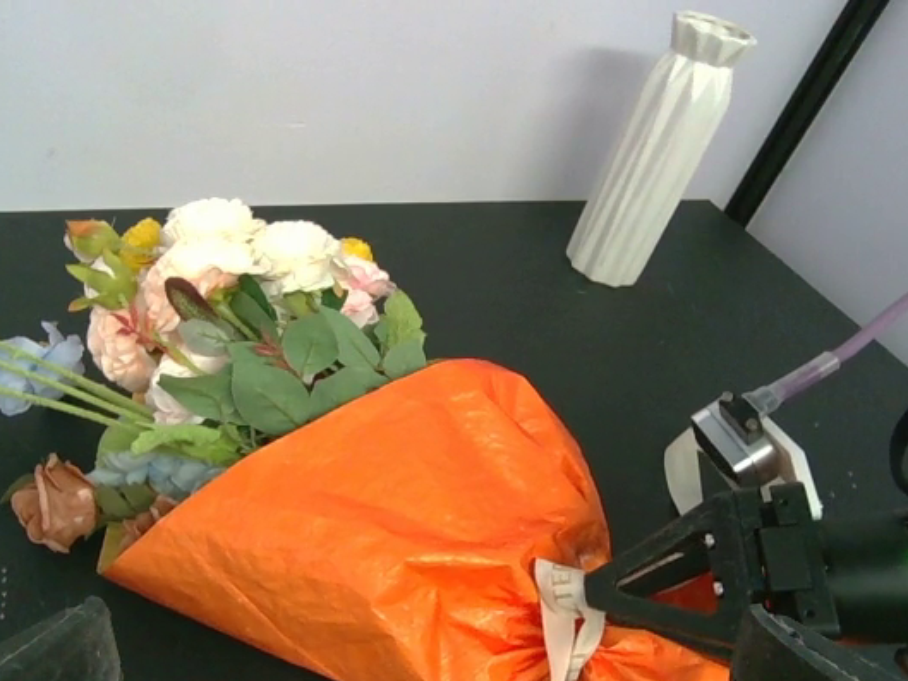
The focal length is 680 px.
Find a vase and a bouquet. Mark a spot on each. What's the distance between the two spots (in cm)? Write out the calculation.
Vase: at (673, 120), depth: about 57.5 cm
Bouquet: at (345, 501), depth: about 32.6 cm
Gap in the image plane: about 38.8 cm
Depth gap = 57.5 - 32.6 = 24.9 cm
Total distance = sqrt(gap in the image plane^2 + depth gap^2) = sqrt(38.8^2 + 24.9^2) = 46.1 cm
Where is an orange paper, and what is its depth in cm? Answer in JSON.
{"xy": [364, 549], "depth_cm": 31.3}
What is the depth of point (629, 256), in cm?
67.1
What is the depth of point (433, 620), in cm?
31.9
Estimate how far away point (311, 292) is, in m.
0.43
